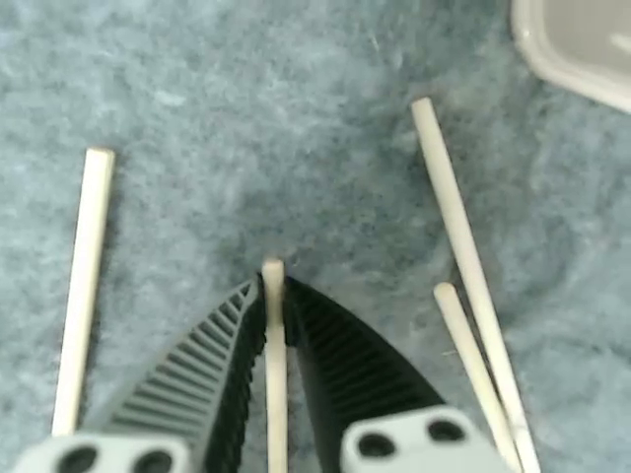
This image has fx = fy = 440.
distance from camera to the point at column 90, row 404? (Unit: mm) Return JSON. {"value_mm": 125}
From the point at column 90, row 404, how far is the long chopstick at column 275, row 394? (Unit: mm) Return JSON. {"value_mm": 52}
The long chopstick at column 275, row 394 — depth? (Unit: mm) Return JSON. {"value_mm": 127}
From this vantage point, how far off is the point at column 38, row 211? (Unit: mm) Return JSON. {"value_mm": 107}
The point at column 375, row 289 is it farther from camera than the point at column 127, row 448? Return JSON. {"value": true}
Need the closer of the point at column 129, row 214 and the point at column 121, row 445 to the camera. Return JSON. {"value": "point at column 121, row 445"}
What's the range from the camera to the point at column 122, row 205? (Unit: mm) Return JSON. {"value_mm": 108}
